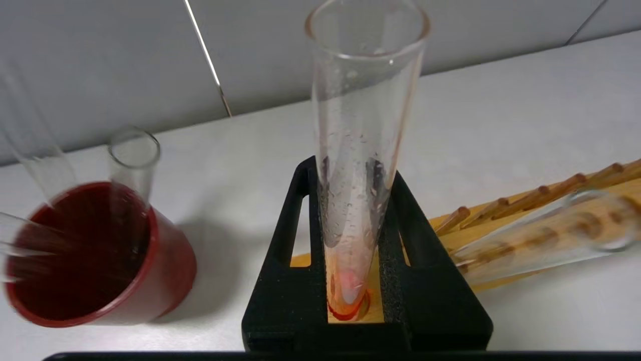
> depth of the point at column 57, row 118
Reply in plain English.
It's about 28.3 centimeters away.
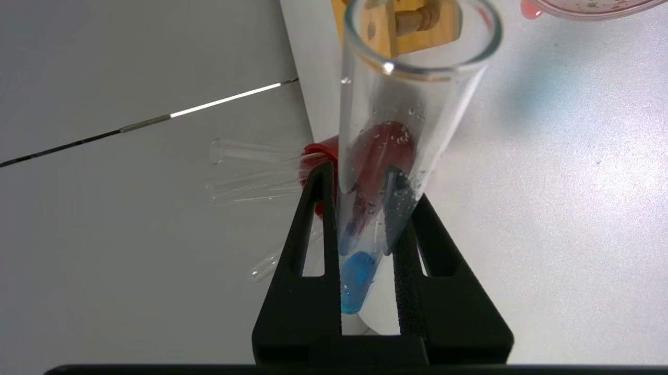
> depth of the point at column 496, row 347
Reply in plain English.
It's about 6.5 centimeters away.
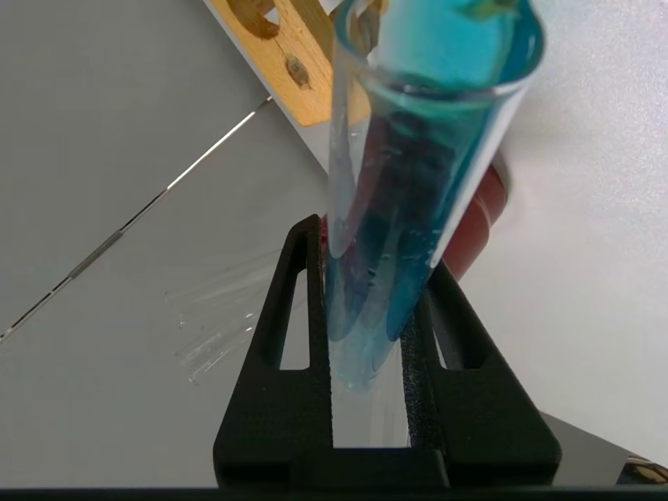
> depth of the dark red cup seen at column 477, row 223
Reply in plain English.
It's about 23.8 centimeters away.
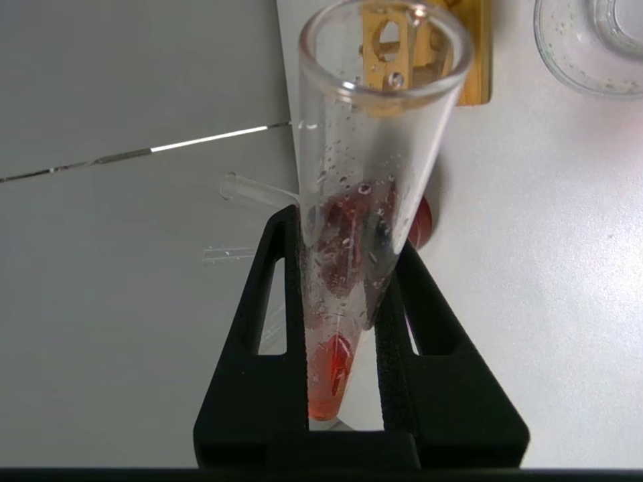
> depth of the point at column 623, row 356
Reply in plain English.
It's about 29.5 centimeters away.
